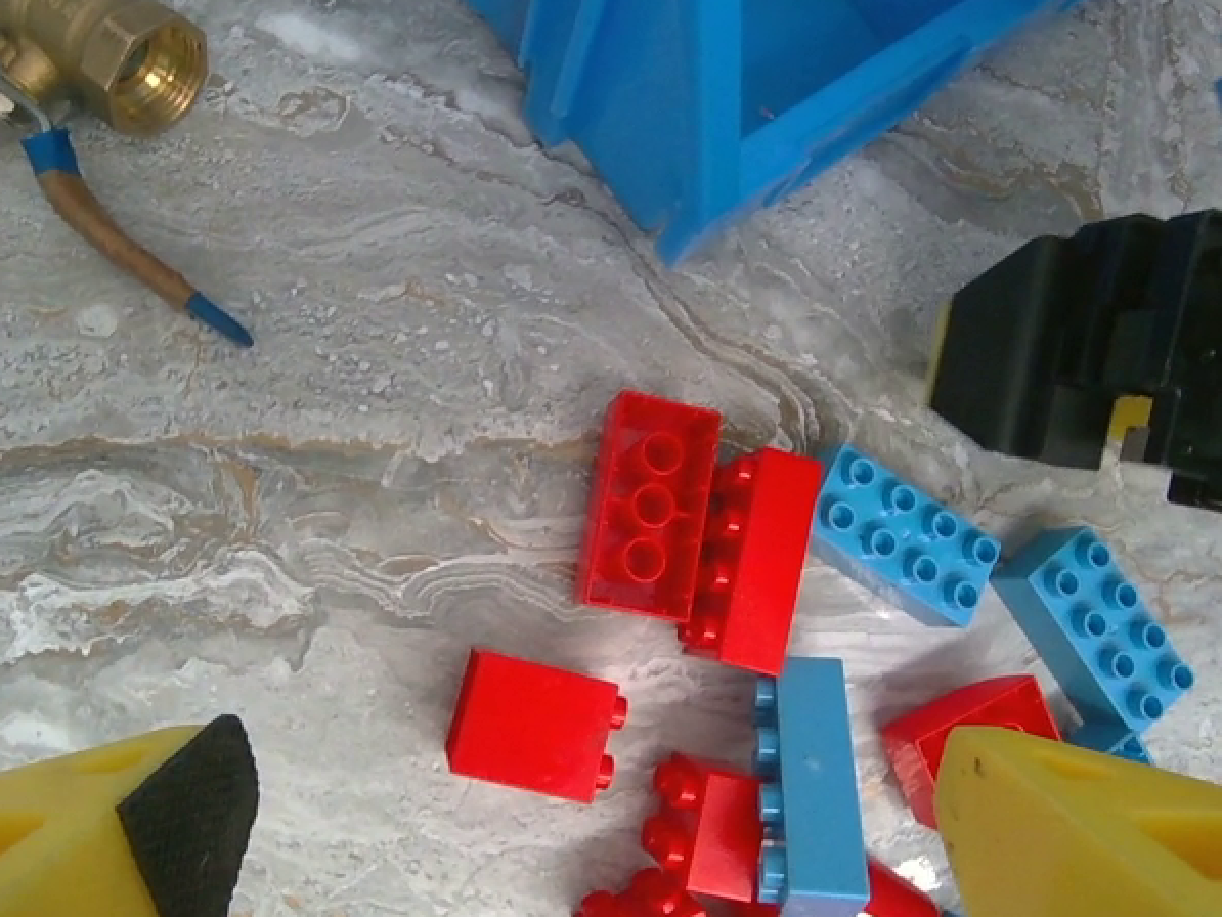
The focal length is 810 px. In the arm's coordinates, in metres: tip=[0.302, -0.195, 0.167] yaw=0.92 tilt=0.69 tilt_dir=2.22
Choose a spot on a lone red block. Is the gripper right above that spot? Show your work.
Lone red block: at (533, 725)
Going straight down, the gripper lands at: (489, 701)
Gap right in the image: about 0.011 m
Gap up in the image: about -0.007 m
Image right, in the arm's axes = (cos(yaw), sin(yaw)) = (cos(0.92), sin(0.92)) = (0.606, 0.796)
Image up, in the arm's axes = (-sin(yaw), cos(yaw)) = (-0.796, 0.606)
Move = gap right * image right + gap up * image up = 0.011 * (0.606, 0.796) + (-0.007) * (-0.796, 0.606) = (0.012, 0.005) m
Goal = tip + move = (0.302, -0.195) + (0.012, 0.005) = (0.314, -0.190) m
Length of the move = sqrt(0.012^2 + 0.005^2) = 0.013 m
Lined up (within 0.02 m)? 0.013 < 0.02, so yes
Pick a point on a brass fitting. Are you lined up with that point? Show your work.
Brass fitting: at (86, 39)
Going straight down, the gripper lands at: (489, 701)
Gap right in the image: about -0.113 m
Gap up in the image: about 0.172 m
Image right, in the arm's axes = (cos(yaw), sin(yaw)) = (cos(0.92), sin(0.92)) = (0.606, 0.796)
Image up, in the arm's axes = (-sin(yaw), cos(yaw)) = (-0.796, 0.606)
Move = gap right * image right + gap up * image up = -0.113 * (0.606, 0.796) + 0.172 * (-0.796, 0.606) = (-0.205, 0.014) m
Goal = tip + move = (0.302, -0.195) + (-0.205, 0.014) = (0.097, -0.181) m
Length of the move = sqrt((-0.205)^2 + 0.014^2) = 0.205 m
Lined up (within 0.02 m)? 0.205 >= 0.02, so no
